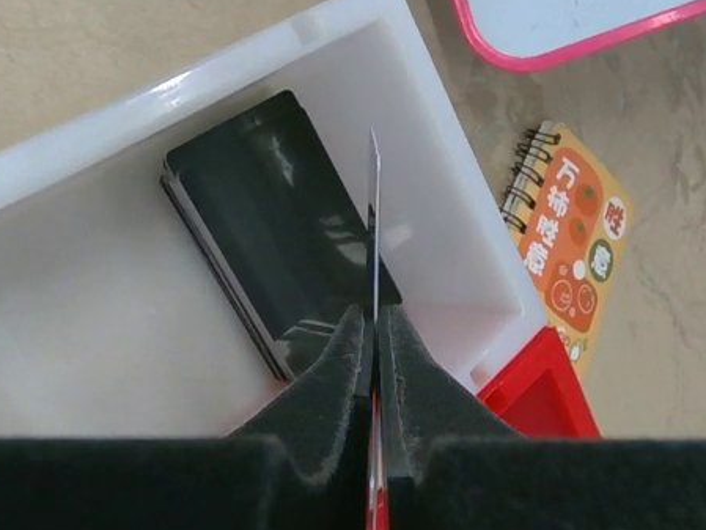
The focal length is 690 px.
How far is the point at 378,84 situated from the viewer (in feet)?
0.664

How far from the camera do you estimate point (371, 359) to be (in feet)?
0.359

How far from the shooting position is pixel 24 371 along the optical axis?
0.213 m

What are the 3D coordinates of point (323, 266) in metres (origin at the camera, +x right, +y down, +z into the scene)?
(-0.010, 0.000, 0.240)

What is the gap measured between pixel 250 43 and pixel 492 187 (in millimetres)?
173

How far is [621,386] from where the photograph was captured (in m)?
0.364

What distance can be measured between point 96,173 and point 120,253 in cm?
2.7

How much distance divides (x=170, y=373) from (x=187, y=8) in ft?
0.417

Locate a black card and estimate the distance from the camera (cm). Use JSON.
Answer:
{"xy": [271, 228], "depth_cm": 23.1}

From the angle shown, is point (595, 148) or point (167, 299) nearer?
point (167, 299)

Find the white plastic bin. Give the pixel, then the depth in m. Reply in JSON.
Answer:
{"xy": [49, 315], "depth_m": 0.217}

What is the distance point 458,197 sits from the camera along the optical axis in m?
0.206

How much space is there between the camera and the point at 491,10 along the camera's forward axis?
256 mm

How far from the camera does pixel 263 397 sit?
25.4cm

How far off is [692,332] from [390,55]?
0.981 feet

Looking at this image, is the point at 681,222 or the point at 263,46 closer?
the point at 263,46

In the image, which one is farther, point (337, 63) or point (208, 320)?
point (208, 320)

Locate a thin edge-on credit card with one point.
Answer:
(373, 228)

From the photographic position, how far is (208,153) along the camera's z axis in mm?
220

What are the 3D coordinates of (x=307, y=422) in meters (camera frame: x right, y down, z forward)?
(-0.005, 0.019, 0.083)
